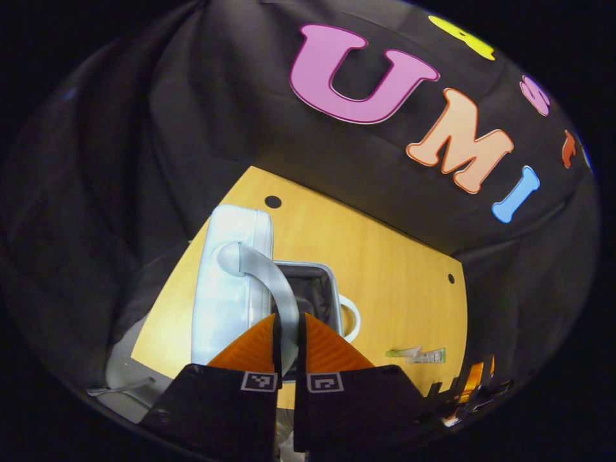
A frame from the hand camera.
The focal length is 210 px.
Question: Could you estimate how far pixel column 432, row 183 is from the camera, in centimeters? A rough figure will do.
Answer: ~55 cm

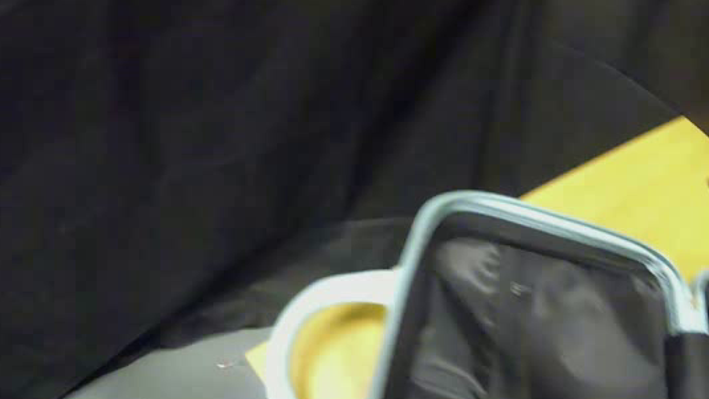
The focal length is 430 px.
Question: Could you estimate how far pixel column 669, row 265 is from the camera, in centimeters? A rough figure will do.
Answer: ~27 cm

